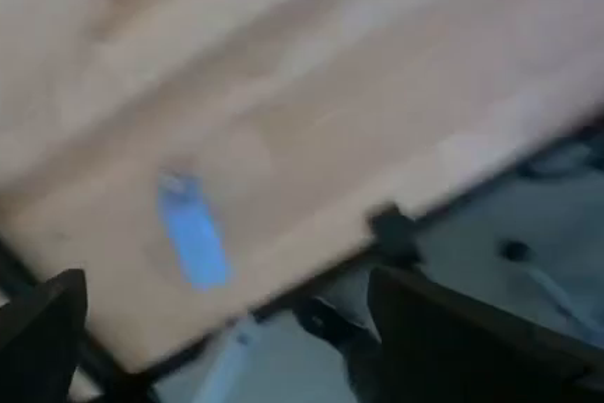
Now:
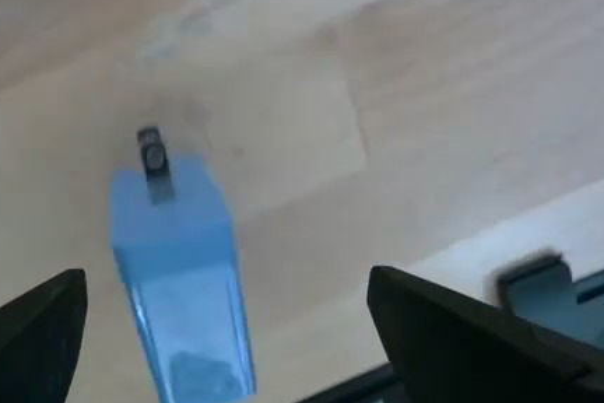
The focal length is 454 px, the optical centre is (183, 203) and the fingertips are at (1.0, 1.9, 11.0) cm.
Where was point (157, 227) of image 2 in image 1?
[179, 214]
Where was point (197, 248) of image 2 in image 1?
[197, 220]
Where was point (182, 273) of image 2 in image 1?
[191, 231]
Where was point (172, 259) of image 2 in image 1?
[187, 226]
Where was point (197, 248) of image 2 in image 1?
[197, 220]
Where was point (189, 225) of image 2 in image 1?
[193, 212]
